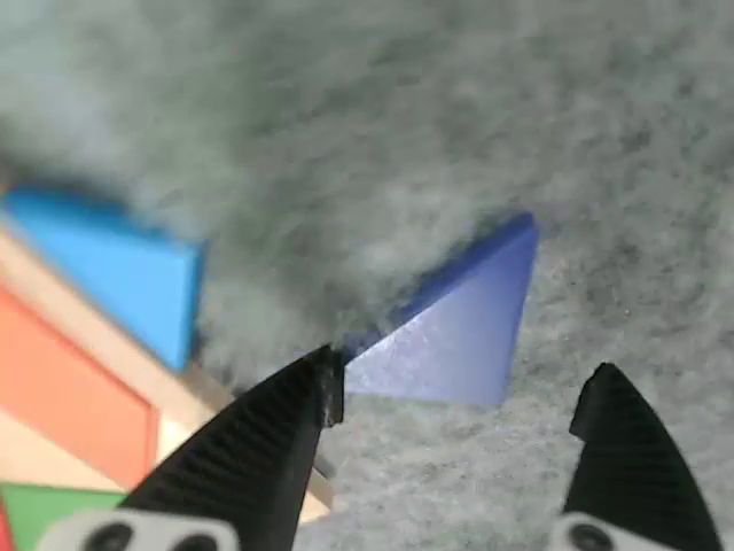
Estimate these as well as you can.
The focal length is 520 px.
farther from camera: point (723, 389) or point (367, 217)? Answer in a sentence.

Of point (723, 389) and point (367, 217), the one with the larger depth is point (723, 389).

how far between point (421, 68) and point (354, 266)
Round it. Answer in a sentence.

The vector from point (421, 68) to point (354, 266) has a length of 4 centimeters.

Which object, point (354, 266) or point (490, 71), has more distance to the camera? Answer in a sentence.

In terms of distance to the camera, between point (354, 266) and point (490, 71) the larger belongs to point (354, 266).

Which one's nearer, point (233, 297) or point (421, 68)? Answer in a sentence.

Depth-wise, of point (233, 297) and point (421, 68), the nearer is point (421, 68).

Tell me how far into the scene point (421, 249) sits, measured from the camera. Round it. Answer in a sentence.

Point (421, 249) is at a depth of 11 centimeters.

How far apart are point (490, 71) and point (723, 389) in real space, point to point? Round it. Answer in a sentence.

Point (490, 71) and point (723, 389) are 11 centimeters apart.

